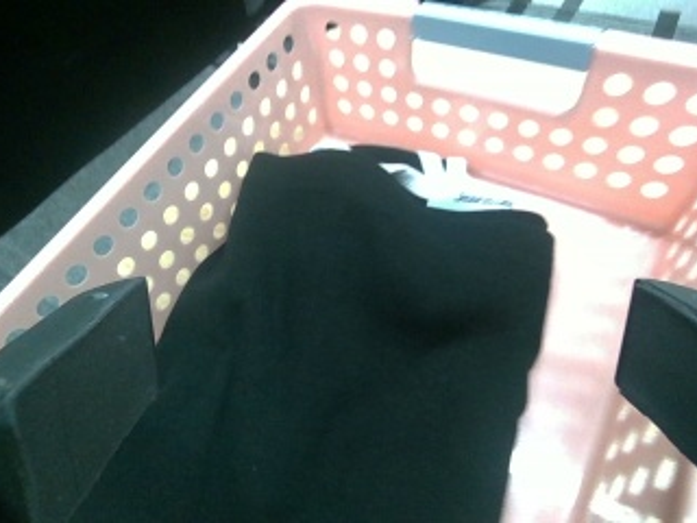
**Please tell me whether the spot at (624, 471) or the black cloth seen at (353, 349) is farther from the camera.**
the black cloth seen at (353, 349)

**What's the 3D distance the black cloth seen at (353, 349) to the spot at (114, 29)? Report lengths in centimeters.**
104.7 cm

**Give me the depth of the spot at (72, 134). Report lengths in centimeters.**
99.4 cm

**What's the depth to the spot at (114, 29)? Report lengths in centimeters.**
96.4 cm

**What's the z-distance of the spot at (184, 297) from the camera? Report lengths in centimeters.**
22.3 cm

